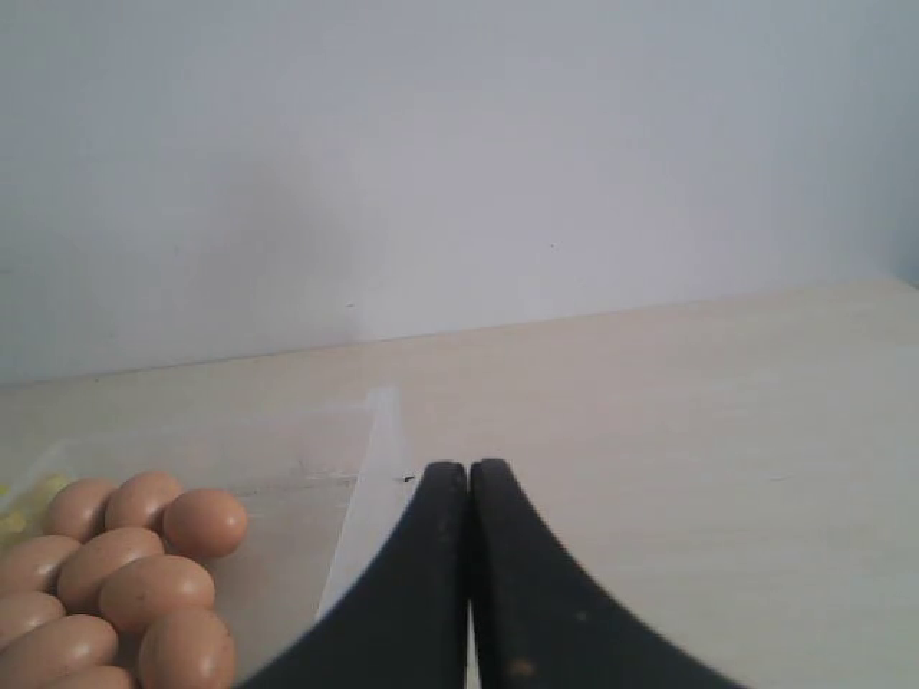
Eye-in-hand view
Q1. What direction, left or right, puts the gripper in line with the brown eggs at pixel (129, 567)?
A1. left

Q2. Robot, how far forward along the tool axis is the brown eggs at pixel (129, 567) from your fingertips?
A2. 21.0 centimetres

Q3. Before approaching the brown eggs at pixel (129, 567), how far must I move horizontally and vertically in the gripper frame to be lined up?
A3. left by 17.2 centimetres, down by 18.3 centimetres

